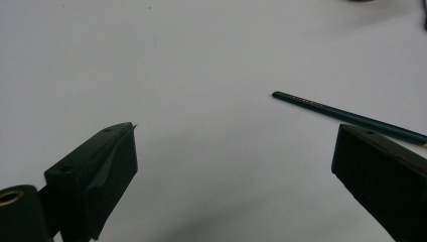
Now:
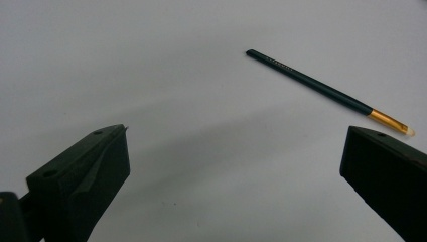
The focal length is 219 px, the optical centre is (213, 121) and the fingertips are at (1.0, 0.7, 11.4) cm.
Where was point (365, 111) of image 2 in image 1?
[419, 140]
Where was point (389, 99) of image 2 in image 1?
out of view
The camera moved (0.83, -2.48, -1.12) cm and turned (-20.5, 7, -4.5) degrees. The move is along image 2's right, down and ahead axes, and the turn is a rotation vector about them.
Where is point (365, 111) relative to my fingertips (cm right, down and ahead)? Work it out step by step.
In image 1: (419, 140)
Lens distortion: small
Corrected for the turn = (419, 140) rotated by (20.5, -7, 4.5) degrees = (378, 76)
Parallax in y = 76 − 111 = -35 px
Pixels from centre = 76 − 121 = -45 px
Depth = (focal length × move down − pixels from centre × move ahead) / parallax = (219 × (-2.48) − (-45) × (-1.12)) / (-35) = (-543.12 − 50.4) / (-35) = -593.52 / (-35) = 17.0 cm
Right of the camera = (x − centre x) × depth / focal length = (365 − 213) × 17.0 / 219 = 11.8 cm
Down from the camera = (y − centre y) × depth / focal length = (111 − 121) × 17.0 / 219 = -0.8 cm
From the fingertips = (right, down, depth) − fingertips = (11.8, -0.8, 17.0) − (1.0, 0.7, 11.4) = (10.8, -1.5, 5.6) cm
Between the fingers? no
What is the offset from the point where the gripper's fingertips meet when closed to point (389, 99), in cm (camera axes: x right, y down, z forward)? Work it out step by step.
In image 1: out of view, so can't triangulate
Estimated depth ≈ 18.5 cm
Right of the camera = (x − centre x) × depth / focal length = (389 − 213) × 18.5 / 219 = 14.9 cm
Down from the camera = (y − centre y) × depth / focal length = (99 − 121) × 18.5 / 219 = -1.9 cm
From the fingertips = (right, down, depth) − fingertips = (14.9, -1.9, 18.5) − (1.0, 0.7, 11.4) = (13.9, -2.6, 7.1) cm
Between the fingers? no
